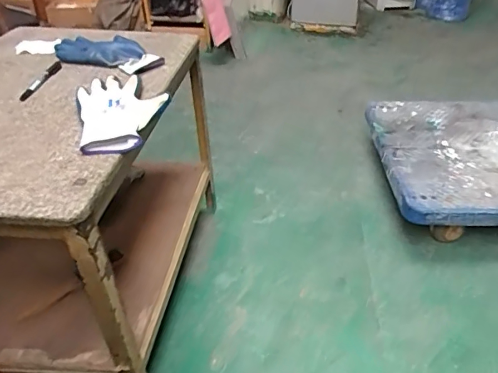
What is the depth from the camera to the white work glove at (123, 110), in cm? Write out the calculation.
Opposite edges: (76, 100), (170, 100)
Actual size parallel to the image plane ≈ 14.6 cm
Size in the image = 170 - 76 = 94 px
Focal length ≈ 450 px
Distance from the camera = focal length × actual size / size in the image = 450 × 14.6 / 94 = 69.9 cm
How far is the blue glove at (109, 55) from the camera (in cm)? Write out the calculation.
Opposite edges: (56, 44), (163, 63)
Actual size parallel to the image plane ≈ 21.3 cm
Size in the image = √((163 - 56)² + (63 - 44)²) = 109 px
Distance from the camera = focal length × actual size / size in the image = 450 × 21.3 / 109 = 87.9 cm
